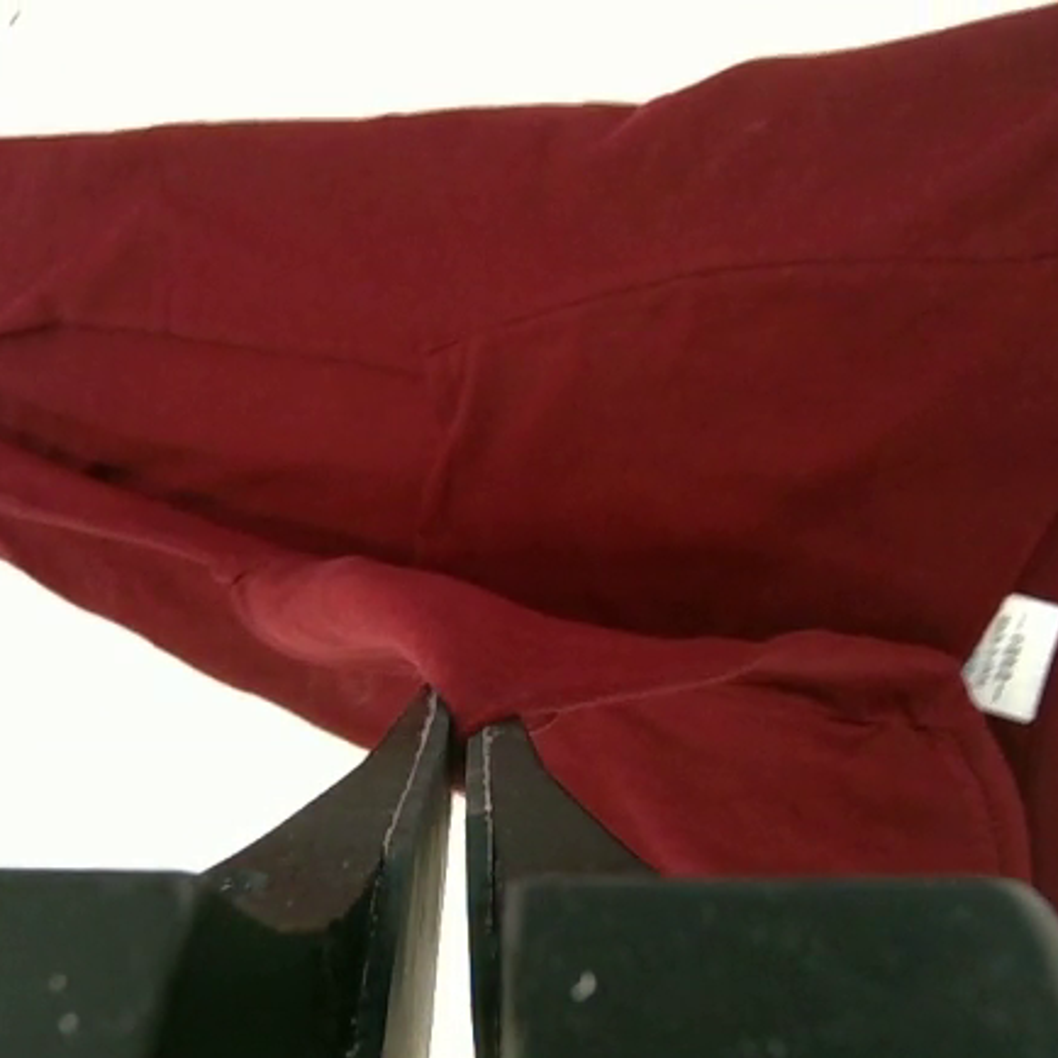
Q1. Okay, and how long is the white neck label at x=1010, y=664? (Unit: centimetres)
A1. Roughly 3.1cm.

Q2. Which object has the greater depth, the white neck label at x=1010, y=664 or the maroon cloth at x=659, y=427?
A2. The maroon cloth.

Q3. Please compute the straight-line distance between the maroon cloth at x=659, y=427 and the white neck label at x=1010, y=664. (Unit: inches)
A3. Roughly 4.7in.

